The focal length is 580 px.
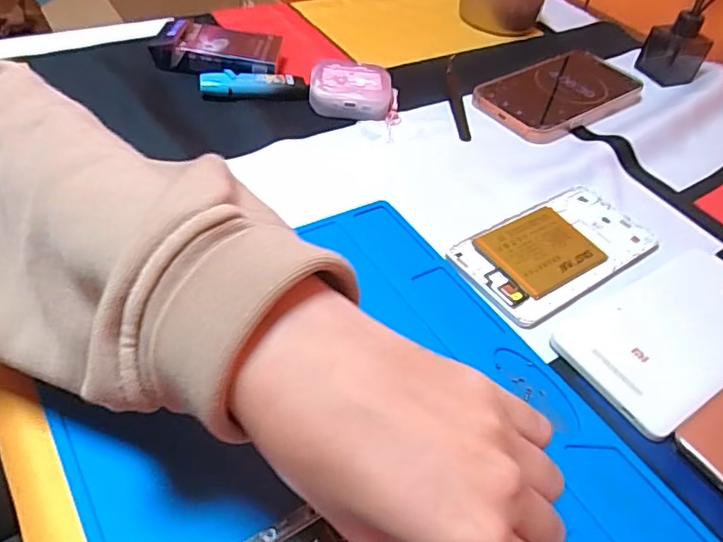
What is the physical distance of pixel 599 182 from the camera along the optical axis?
17.19 inches

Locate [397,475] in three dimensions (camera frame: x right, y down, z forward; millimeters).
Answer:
(10, 59, 168)

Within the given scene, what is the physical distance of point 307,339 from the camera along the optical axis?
0.572ft

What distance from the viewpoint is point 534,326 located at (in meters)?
0.333

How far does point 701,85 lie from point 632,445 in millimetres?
431

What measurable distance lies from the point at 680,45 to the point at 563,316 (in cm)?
39.0

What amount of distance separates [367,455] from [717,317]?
0.895 feet

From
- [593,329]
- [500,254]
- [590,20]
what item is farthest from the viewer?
[590,20]

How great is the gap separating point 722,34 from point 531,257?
41.3cm

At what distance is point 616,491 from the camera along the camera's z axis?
0.268 meters

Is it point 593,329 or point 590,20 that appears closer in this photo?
point 593,329

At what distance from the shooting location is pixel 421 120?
1.593 ft

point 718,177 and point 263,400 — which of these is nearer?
point 263,400

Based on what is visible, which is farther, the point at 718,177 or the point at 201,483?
the point at 718,177

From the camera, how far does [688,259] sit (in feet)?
1.259

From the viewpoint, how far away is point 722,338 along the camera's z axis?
0.331m

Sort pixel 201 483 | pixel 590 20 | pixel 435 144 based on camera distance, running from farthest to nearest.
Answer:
pixel 590 20, pixel 435 144, pixel 201 483

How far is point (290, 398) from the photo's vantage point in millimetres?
168

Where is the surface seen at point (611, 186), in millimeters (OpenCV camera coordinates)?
(187, -64, 435)

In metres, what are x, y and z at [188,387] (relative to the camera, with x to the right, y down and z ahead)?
(-0.051, 0.034, 0.171)

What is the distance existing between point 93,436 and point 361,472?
0.148m

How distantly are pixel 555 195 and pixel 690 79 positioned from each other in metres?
0.291

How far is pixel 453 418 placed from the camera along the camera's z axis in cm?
18.1
